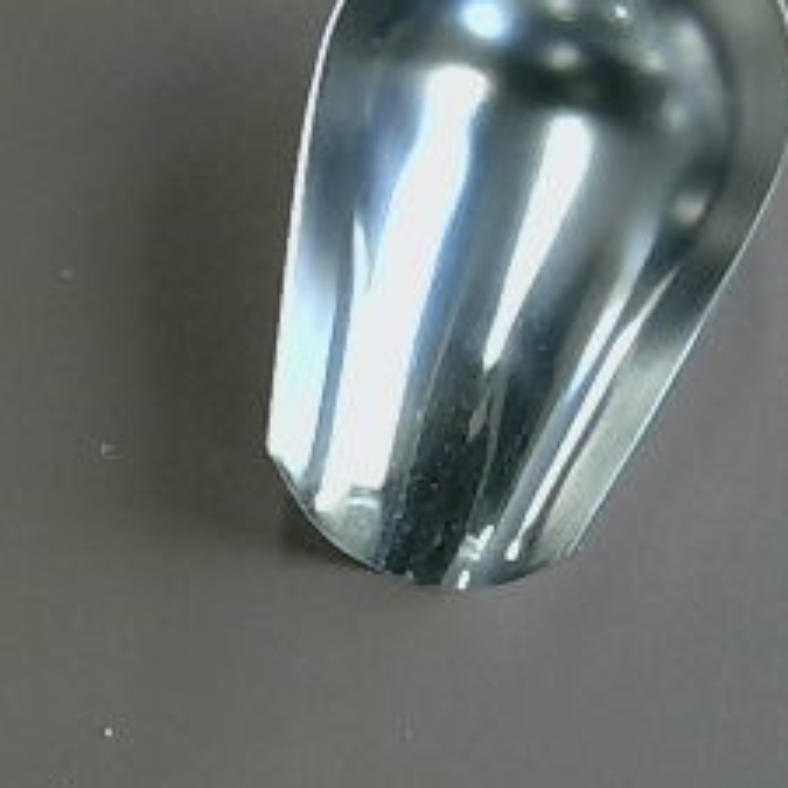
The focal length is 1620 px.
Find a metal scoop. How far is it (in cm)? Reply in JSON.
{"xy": [551, 110], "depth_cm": 34.7}
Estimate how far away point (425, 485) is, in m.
0.345
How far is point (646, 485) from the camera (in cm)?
35.4
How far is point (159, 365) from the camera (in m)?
0.365
